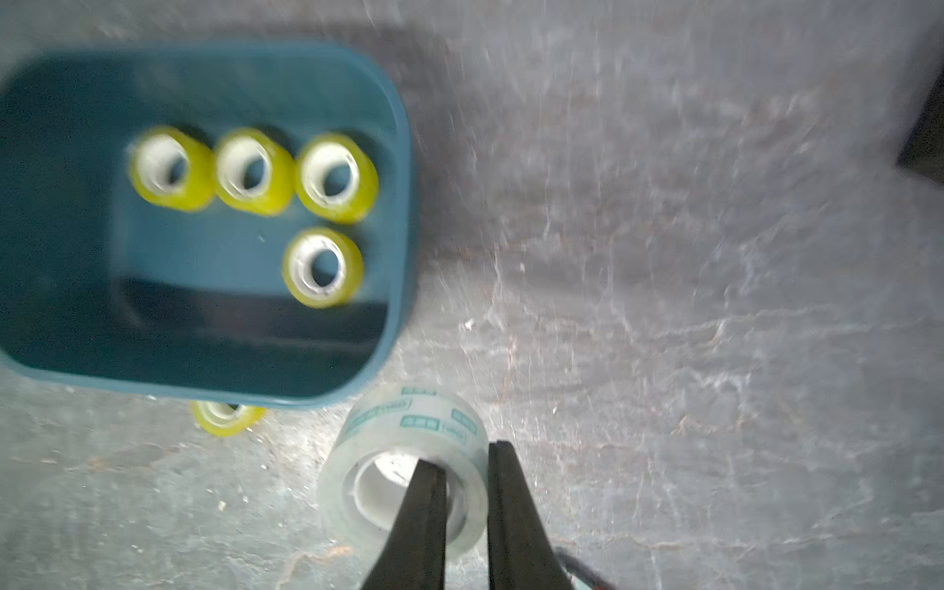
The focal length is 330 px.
Operator: Splitting the image down the middle, would the left piece hold less or more of the tape roll at 172,162 than the right piece?
(A) more (B) less
Robot: A
Operator: Measured horizontally, which side edge of the photo is a longer distance from the yellow roll at 247,146: left or right?
(A) left (B) right
Robot: B
